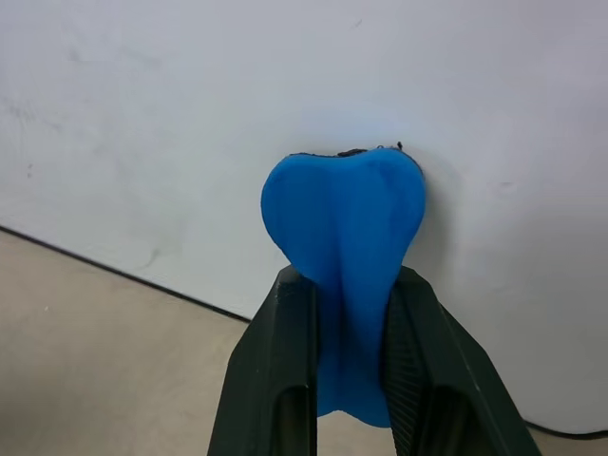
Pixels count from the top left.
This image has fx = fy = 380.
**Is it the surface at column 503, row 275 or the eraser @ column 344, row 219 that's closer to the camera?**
eraser @ column 344, row 219

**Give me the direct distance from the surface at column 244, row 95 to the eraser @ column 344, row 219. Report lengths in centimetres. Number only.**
4.2

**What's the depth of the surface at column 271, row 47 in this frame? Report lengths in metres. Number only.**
0.083

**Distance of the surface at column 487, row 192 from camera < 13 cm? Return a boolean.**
true

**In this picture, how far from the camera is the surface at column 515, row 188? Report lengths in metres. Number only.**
0.086

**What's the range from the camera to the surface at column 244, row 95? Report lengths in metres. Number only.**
0.092

